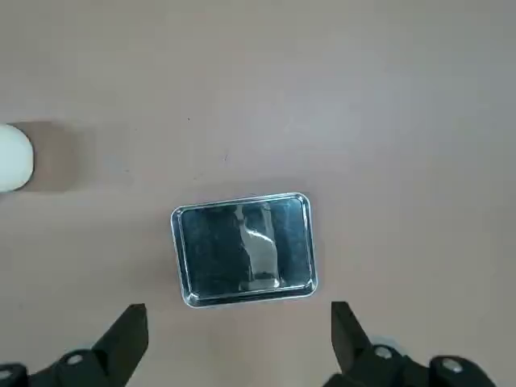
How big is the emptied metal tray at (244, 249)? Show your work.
True size ≈ 26.3 cm
Opposite edges: (177, 256), (312, 243)
Size in the image = √((312 - 177)² + (256 - 243)²) = 136 px
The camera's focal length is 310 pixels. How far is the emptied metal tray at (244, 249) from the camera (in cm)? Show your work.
Depth = focal length · true size / size in the image = 310 · 26.3 / 136 = 59.9 cm
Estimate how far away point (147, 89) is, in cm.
58.5
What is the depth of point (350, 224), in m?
0.606
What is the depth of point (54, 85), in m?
0.587
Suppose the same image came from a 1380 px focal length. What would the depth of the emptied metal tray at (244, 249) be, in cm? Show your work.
Depth = focal length · true size / size in the image = 1380 · 26.3 / 136 = 266.9 cm
